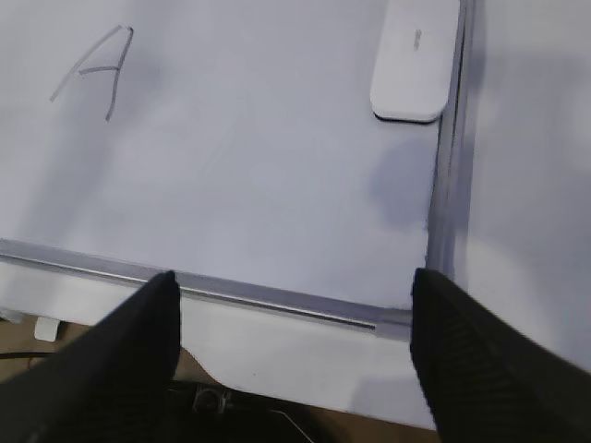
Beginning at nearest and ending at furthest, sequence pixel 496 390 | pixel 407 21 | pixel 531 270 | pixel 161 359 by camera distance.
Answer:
pixel 496 390, pixel 161 359, pixel 531 270, pixel 407 21

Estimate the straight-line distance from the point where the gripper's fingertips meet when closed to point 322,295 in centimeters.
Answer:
21.6

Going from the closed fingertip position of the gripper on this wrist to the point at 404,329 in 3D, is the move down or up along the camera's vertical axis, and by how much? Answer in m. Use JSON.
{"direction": "down", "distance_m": 0.058}

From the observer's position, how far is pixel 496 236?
0.33 m

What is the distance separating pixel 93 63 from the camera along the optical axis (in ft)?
1.52

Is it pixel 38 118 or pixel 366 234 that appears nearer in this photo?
pixel 366 234

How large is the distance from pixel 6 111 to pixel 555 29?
52.0 centimetres

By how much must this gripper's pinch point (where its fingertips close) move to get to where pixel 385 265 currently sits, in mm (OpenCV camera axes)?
(66, 19, 213)

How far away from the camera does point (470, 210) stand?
1.128 feet

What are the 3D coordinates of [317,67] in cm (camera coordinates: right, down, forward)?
(1.8, -12.6, 41.8)

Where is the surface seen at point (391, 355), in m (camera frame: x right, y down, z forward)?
(0.065, 0.104, 0.312)

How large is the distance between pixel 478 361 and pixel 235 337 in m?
0.27

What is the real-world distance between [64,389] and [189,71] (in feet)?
1.34

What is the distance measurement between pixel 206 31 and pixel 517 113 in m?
0.30

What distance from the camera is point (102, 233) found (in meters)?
0.38

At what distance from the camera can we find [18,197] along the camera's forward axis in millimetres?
409

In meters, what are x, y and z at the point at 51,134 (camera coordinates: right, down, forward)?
(-0.233, -0.067, 0.432)

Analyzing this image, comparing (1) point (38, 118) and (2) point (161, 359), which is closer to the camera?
(2) point (161, 359)

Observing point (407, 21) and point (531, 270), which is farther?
point (407, 21)

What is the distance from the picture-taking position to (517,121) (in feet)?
1.21

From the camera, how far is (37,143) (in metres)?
0.43

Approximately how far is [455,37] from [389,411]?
11.54 inches

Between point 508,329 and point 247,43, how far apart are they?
0.41m

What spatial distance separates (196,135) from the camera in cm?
40.7

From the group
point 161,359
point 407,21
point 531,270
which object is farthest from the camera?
point 407,21

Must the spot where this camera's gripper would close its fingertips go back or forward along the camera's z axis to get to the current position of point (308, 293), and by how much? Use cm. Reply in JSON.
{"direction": "forward", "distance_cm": 21.3}

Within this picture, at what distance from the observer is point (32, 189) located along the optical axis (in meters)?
0.41
